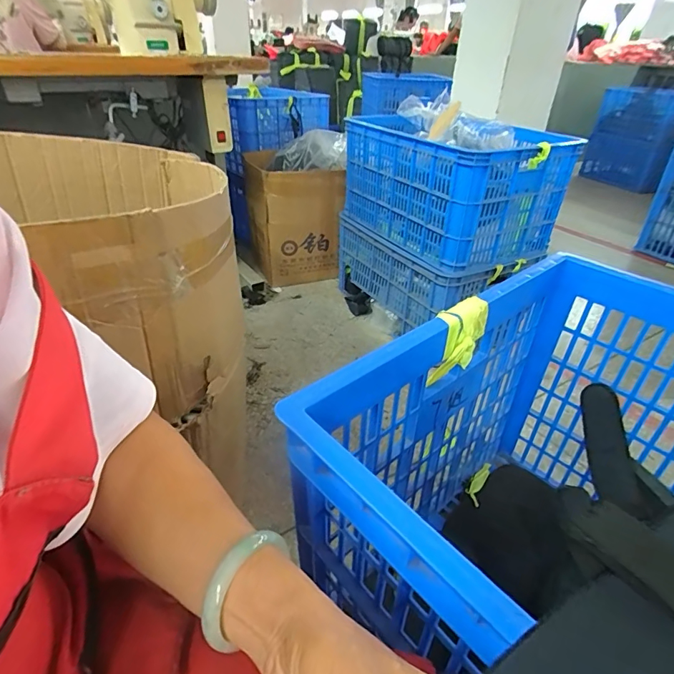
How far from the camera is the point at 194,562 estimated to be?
0.264m

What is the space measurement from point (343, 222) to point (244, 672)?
4.384 ft

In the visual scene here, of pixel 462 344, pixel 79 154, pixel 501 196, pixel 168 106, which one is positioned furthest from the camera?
pixel 168 106

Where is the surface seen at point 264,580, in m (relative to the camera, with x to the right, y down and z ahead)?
(-0.043, 0.145, 0.251)

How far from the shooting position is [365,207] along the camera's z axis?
4.340 ft

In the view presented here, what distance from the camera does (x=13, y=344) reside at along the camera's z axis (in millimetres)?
195

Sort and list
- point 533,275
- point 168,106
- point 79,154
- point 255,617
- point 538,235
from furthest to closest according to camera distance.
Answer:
point 168,106 > point 538,235 > point 79,154 > point 533,275 > point 255,617

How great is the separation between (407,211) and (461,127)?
0.781 feet

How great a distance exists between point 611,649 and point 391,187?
1145 mm

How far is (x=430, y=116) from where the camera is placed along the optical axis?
1.145 meters

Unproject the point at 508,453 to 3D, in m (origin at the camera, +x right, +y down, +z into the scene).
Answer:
(0.389, 0.265, 0.957)

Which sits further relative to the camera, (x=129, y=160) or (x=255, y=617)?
(x=129, y=160)

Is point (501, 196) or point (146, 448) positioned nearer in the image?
point (146, 448)

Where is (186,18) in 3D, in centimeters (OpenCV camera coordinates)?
(-40.7, -86.1, 113.9)

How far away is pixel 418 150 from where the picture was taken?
1.050m

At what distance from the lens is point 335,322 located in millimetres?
1427

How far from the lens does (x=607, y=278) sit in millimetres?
698

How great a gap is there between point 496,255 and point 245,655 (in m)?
1.079

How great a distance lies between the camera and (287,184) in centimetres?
141.8

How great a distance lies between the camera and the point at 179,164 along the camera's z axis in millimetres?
771

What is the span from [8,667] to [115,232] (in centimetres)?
33.9

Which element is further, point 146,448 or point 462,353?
point 462,353

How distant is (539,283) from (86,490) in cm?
69.3
